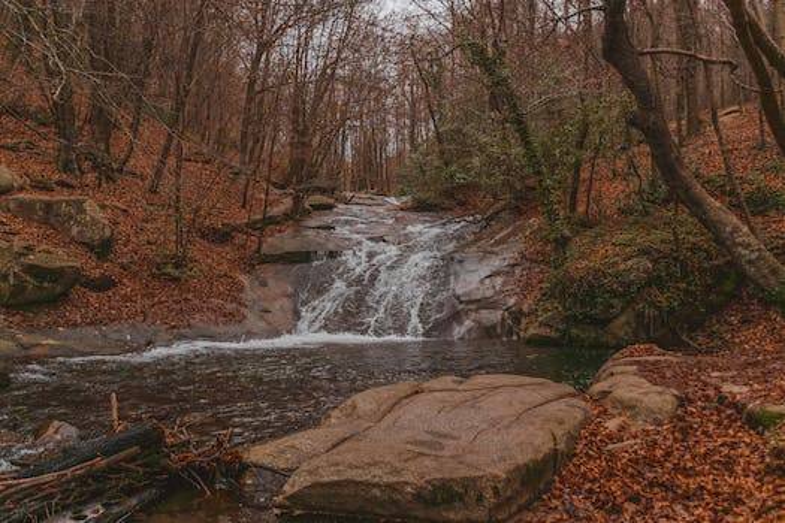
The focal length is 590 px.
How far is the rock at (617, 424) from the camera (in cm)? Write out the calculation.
Endpoints: (607, 429), (625, 417)
Physical span ≈ 25.6 cm
Span in the image = √((625 - 607)² + (429 - 417)²) = 22 px
Depth = focal length · physical span / span in the image = 590 · 25.6 / 22 = 686.5 cm
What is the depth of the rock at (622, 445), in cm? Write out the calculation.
Endpoints: (604, 449), (641, 441)
Physical span ≈ 39.5 cm
Span in the image = √((641 - 604)² + (449 - 441)²) = 38 px
Depth = focal length · physical span / span in the image = 590 · 39.5 / 38 = 613.3 cm
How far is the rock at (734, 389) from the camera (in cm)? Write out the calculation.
Endpoints: (719, 387), (749, 390)
Physical span ≈ 35.0 cm
Span in the image = √((749 - 719)² + (390 - 387)²) = 30 px
Depth = focal length · physical span / span in the image = 590 · 35.0 / 30 = 688.3 cm
